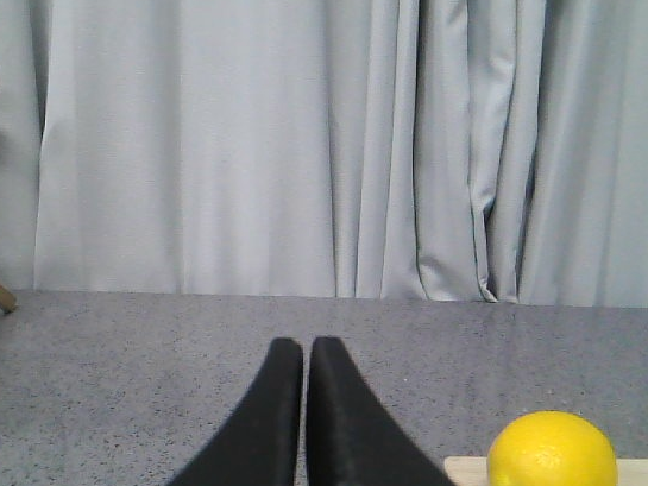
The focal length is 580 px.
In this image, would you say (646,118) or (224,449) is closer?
(224,449)

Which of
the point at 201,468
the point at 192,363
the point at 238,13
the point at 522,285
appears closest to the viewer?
the point at 201,468

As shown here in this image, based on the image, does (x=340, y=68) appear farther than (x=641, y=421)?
Yes

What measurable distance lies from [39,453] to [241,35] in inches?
18.28

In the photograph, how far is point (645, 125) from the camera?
0.734 m

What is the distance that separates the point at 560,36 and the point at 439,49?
0.468 feet

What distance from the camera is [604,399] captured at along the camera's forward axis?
555 millimetres

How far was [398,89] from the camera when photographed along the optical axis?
65.6 centimetres

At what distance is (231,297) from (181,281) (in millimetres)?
70

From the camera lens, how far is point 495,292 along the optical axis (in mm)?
758

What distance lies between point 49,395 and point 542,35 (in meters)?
0.616

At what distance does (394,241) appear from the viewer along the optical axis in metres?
0.719

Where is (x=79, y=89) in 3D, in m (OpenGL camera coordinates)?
(-0.279, 0.174, -0.656)

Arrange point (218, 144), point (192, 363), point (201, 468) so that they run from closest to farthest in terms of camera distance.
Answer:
point (201, 468) < point (192, 363) < point (218, 144)

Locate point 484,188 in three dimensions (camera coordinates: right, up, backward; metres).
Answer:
(0.187, 0.064, -0.688)

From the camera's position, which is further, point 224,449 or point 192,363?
point 192,363

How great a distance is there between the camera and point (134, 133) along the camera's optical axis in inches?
26.60

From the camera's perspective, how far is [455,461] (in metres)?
0.425

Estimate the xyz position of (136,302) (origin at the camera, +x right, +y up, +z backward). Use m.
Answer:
(-0.225, -0.071, -0.704)

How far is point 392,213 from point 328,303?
137mm

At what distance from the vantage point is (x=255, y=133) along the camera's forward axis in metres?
0.690

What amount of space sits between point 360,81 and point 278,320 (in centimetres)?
29.4

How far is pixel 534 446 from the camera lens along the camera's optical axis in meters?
0.354
